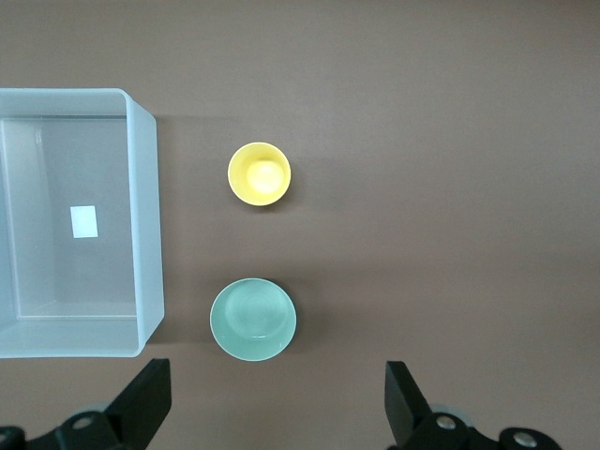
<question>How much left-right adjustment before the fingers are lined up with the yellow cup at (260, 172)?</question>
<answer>5.3 centimeters left</answer>
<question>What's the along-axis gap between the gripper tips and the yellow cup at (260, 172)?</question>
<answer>37.8 centimeters</answer>
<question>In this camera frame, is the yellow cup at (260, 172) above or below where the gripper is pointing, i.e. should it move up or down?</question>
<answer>Up</answer>
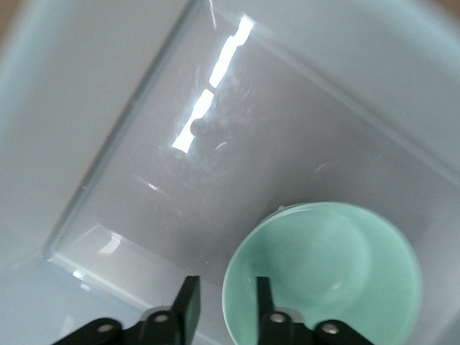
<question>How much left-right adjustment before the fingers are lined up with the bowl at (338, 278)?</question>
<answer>7.9 centimeters right</answer>
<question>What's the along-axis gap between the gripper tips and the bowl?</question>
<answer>6.2 centimeters</answer>
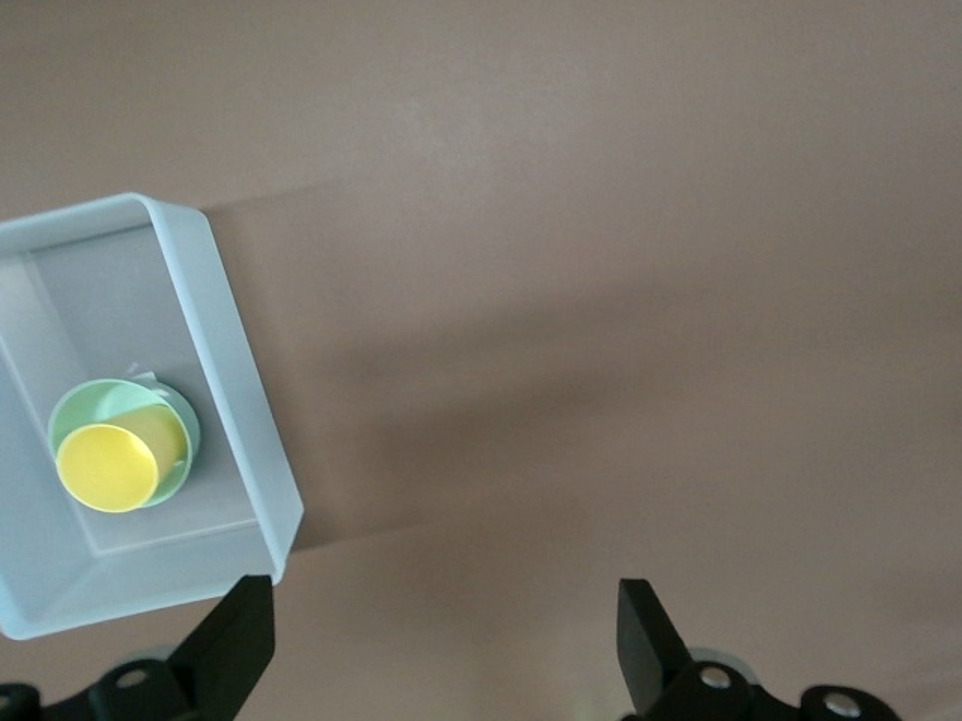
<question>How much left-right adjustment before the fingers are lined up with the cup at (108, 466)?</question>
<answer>29.7 centimeters left</answer>
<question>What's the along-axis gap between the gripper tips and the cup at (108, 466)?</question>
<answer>30.3 centimeters</answer>
